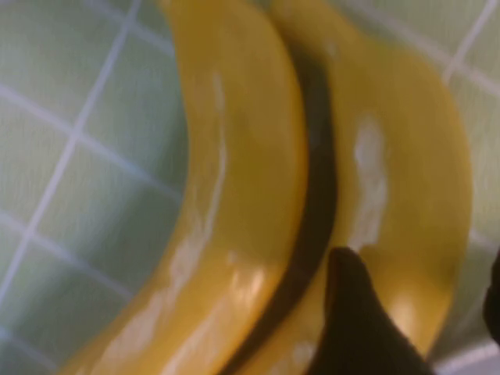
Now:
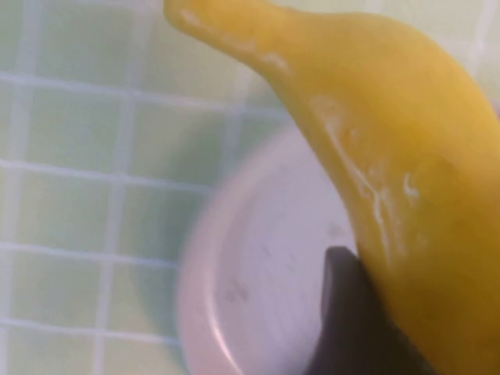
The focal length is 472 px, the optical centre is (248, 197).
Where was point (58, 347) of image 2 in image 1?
out of view
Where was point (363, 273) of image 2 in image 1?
on the gripper
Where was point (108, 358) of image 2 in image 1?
out of view
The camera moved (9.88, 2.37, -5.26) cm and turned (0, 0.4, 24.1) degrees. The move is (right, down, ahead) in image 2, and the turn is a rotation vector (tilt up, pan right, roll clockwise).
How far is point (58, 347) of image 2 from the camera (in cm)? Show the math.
Same point in image 1: out of view, so can't triangulate
Estimated depth ≈ 24.5 cm
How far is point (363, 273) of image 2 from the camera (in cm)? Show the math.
Same point in image 1: it moves with the camera, so can't triangulate
Estimated depth ≈ 10.1 cm
